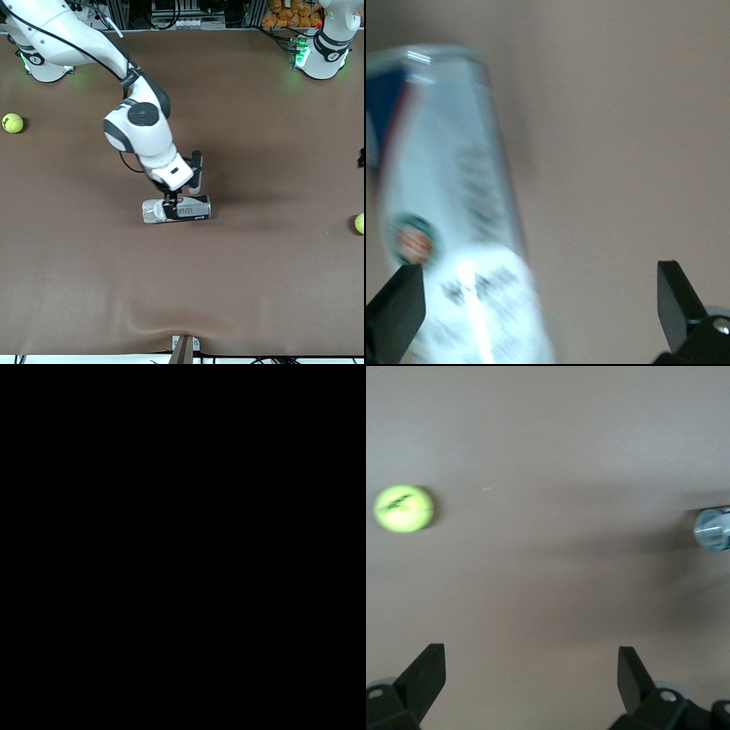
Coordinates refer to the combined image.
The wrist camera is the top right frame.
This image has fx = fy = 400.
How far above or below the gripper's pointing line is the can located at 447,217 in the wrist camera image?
1.4 cm up
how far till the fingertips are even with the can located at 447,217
2.6 cm
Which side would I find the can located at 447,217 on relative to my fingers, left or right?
Left
